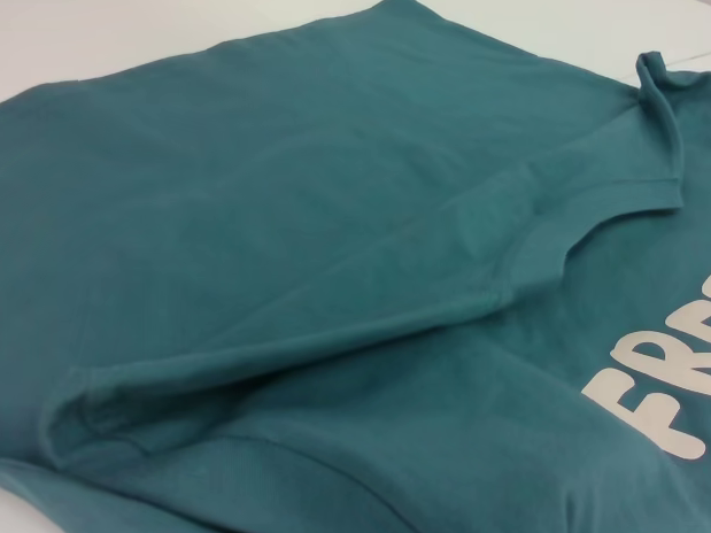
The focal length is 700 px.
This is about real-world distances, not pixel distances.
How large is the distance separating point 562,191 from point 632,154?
79 mm

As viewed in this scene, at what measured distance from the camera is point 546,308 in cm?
32.7

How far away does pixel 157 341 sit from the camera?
28.1 cm

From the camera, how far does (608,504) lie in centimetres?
24.1

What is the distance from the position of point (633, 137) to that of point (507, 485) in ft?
1.048

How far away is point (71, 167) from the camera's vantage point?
374mm

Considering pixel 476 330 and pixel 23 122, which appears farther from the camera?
pixel 23 122

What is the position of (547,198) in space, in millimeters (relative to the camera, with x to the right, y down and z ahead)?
(110, -39, 406)

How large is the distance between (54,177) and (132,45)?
183mm

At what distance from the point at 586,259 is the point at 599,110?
7.52 inches

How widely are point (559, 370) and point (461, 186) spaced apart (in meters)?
0.145

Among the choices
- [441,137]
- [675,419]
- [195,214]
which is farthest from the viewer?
[441,137]

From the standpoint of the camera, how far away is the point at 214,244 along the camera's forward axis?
0.336 meters

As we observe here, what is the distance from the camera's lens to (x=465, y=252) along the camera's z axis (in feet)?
1.163

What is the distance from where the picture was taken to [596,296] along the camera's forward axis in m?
0.338

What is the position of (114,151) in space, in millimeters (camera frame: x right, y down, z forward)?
(-134, -64, 391)

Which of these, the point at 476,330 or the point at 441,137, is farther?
the point at 441,137

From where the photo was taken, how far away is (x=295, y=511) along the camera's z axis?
225mm

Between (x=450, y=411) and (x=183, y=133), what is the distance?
0.245 m

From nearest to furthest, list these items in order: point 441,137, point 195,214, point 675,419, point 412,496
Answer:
point 412,496 < point 675,419 < point 195,214 < point 441,137

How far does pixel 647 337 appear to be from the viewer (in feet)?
1.040

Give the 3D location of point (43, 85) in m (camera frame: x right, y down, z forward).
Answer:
(-0.196, -0.114, 0.442)

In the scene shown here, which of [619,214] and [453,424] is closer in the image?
[453,424]
